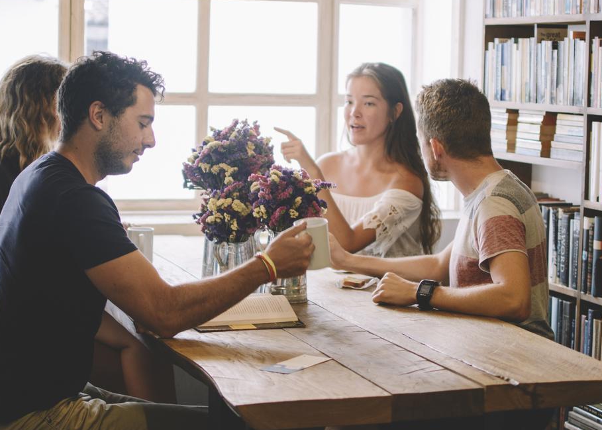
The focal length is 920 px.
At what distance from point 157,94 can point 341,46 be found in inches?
76.4

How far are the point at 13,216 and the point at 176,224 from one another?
1.70 meters

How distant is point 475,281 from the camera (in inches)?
94.8

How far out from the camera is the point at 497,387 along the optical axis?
69.7 inches

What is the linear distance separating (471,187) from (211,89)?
179cm

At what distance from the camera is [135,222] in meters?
3.73

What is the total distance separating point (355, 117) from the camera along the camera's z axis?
3.50m

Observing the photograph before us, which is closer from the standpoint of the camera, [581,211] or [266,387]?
[266,387]

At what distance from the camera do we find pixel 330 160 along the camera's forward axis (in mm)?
3717

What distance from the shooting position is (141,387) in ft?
9.05

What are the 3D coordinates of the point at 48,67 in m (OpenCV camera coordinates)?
(-0.80, -0.47, 2.89)

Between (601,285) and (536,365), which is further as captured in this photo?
(601,285)

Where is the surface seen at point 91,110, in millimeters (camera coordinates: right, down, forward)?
(-493, -244, 2144)

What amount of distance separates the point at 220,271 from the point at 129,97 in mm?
615

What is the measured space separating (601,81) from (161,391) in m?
1.86

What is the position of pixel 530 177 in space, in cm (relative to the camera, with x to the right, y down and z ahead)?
(100, -16, 400)

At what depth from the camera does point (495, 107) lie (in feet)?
12.7

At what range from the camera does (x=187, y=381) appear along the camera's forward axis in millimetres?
3751

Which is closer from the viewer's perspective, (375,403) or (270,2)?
(375,403)

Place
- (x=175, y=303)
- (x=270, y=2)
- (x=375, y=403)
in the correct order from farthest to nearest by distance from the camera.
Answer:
1. (x=270, y=2)
2. (x=175, y=303)
3. (x=375, y=403)

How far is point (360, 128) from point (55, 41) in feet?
4.29

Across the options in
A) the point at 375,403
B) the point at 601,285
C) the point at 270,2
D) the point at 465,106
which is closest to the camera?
the point at 375,403

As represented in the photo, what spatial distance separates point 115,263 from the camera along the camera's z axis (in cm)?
195
